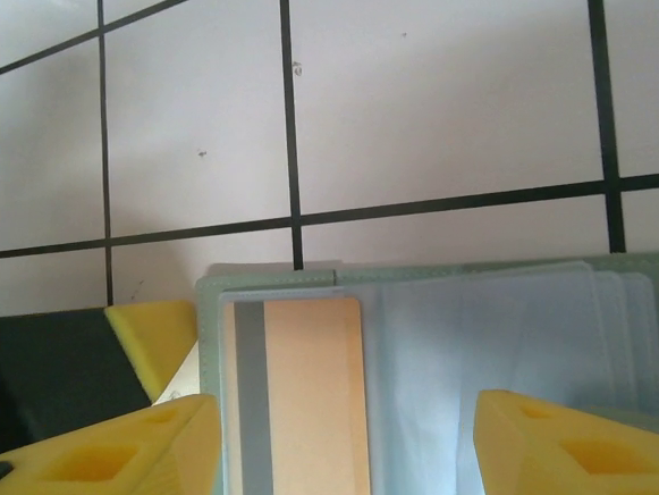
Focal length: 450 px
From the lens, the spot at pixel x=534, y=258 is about 129 mm away.
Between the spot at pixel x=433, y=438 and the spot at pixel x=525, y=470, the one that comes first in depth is the spot at pixel x=525, y=470.
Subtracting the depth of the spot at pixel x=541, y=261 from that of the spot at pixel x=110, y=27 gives 81 mm.
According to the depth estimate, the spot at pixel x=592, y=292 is 118 mm from the camera.
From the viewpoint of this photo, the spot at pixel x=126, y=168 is 202 mm away.
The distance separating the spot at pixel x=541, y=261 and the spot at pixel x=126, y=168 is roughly 174 mm.
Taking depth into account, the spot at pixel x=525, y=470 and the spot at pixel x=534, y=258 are 74 mm apart.
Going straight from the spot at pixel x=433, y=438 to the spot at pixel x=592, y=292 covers 63 mm.
